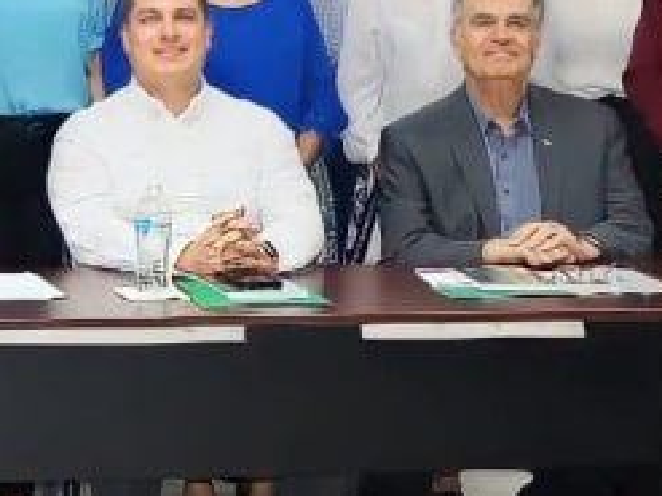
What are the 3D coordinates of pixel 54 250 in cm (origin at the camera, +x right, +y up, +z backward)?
(-56, -1, -472)

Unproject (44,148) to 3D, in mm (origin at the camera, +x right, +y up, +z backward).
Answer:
(-574, 199, -4667)

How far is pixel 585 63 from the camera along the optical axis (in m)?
5.15

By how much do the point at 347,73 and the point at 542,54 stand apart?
427mm

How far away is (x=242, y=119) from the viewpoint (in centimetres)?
437

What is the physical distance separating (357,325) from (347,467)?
24 centimetres

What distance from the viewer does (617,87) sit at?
518 centimetres

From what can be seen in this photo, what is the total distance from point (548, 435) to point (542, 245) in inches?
20.5

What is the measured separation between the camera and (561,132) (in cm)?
455

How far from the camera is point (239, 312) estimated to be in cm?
363

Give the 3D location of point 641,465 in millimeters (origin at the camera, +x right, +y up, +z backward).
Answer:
(507, -358, -3952)

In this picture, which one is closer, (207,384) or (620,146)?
(207,384)

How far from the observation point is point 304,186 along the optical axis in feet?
14.3

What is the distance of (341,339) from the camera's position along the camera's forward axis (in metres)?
3.71

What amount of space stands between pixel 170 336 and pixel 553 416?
2.16ft

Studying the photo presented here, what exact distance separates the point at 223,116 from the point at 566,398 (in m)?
0.91

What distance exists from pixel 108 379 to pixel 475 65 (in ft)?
3.90

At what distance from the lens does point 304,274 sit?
416 cm

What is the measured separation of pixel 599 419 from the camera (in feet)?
12.7

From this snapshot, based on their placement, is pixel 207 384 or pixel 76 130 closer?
pixel 207 384
